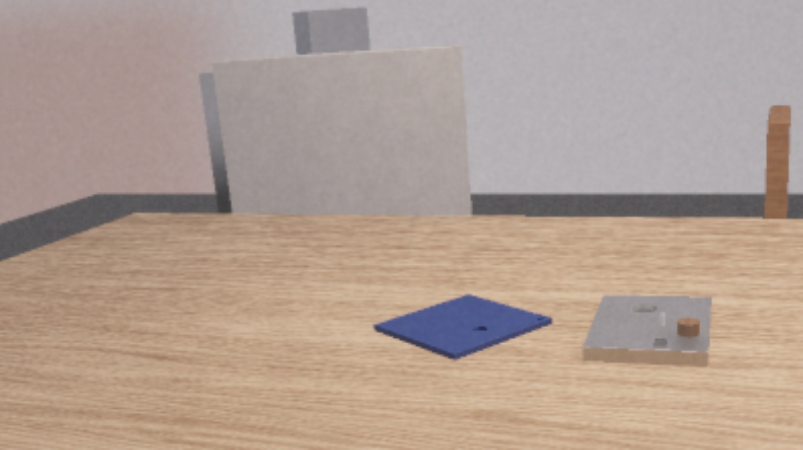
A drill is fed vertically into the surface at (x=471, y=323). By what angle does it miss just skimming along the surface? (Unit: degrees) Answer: 89 deg
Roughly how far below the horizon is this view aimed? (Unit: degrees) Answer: 13 deg
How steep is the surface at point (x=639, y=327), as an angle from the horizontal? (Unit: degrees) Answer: 0 deg
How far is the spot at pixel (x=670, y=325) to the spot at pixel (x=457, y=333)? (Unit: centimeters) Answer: 25.5 cm
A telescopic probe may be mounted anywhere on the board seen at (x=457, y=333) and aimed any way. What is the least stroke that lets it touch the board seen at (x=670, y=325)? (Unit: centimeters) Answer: 5.6 cm
